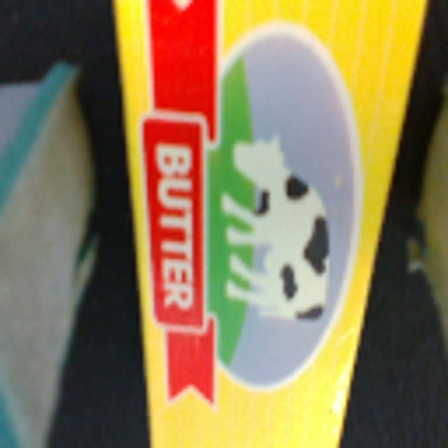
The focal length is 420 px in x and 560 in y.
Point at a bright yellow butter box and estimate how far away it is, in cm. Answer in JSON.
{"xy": [264, 134], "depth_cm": 6.2}
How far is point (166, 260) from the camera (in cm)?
7.3
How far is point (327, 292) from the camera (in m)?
0.074
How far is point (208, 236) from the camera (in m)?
0.070
